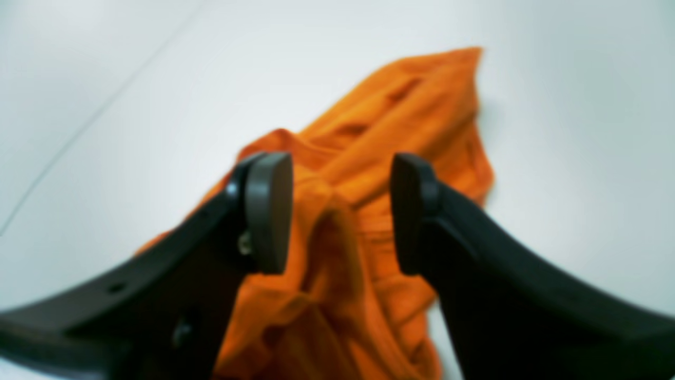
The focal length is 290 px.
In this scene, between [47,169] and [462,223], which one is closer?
[462,223]

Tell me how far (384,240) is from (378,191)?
0.03 metres

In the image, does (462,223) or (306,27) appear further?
(306,27)

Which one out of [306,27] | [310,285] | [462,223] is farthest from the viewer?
[306,27]

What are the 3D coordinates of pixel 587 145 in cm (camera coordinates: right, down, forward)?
(16.2, -2.9, 18.6)

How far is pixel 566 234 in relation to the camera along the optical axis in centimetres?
17.3

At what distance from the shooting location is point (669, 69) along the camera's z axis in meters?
0.20

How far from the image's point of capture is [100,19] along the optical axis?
245 millimetres

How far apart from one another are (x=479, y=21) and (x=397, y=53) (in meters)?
0.07

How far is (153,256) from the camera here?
0.06 metres

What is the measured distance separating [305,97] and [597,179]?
19.9cm

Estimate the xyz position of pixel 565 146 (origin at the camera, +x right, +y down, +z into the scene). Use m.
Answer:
(0.148, -0.029, 0.187)

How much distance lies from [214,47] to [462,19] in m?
0.19

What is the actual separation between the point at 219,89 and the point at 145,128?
2.41 inches

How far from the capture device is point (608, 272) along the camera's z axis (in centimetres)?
16.6

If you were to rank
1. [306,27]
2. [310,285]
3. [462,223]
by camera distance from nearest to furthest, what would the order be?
[462,223], [310,285], [306,27]

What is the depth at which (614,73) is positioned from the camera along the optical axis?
0.651 feet

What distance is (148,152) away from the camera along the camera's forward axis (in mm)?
207

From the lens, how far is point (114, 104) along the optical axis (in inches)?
8.64

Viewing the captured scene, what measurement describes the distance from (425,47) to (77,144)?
0.27 meters

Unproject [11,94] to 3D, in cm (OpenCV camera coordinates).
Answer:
(-26.5, -7.8, 22.9)

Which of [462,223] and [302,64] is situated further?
[302,64]

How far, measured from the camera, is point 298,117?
0.675 feet
